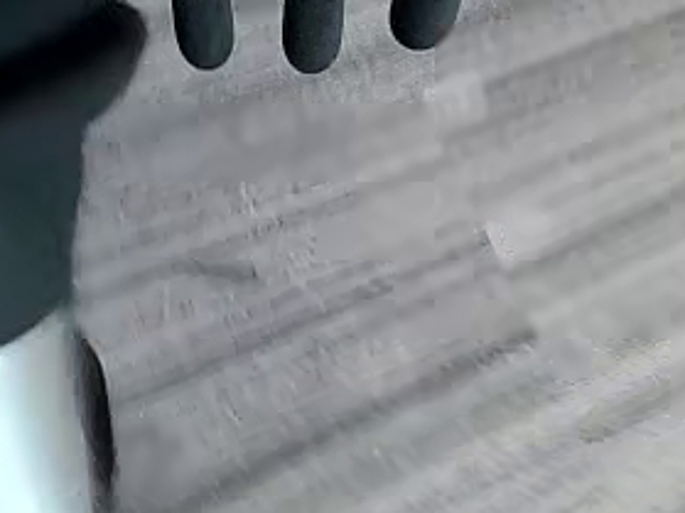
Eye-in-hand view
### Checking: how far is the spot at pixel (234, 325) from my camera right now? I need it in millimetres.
441 millimetres.

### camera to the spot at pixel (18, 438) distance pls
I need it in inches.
6.6 inches.

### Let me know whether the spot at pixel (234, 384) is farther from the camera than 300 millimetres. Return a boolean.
True

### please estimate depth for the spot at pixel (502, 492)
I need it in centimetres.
47.7 centimetres.

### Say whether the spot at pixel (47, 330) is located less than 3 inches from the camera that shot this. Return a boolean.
False

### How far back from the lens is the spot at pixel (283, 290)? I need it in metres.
0.455 metres.

